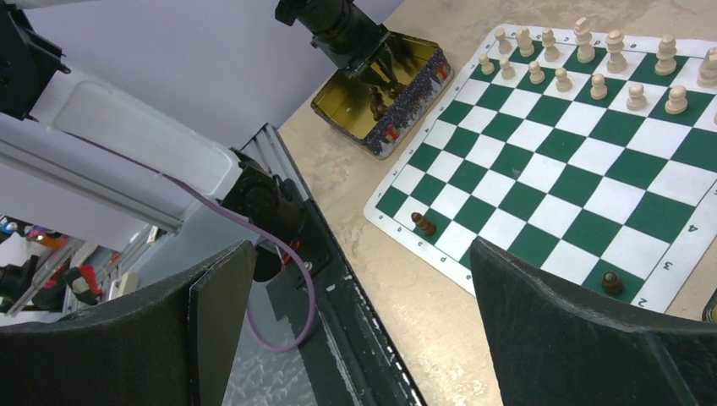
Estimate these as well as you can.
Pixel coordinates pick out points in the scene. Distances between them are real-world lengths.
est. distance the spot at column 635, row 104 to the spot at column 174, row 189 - 77.9 cm
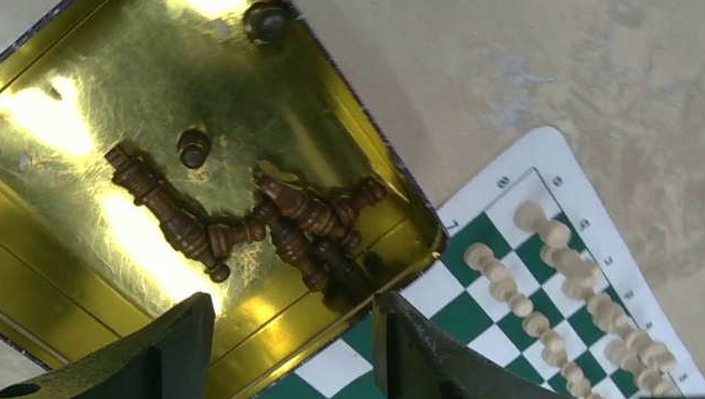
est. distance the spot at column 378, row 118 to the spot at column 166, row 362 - 17.5 cm
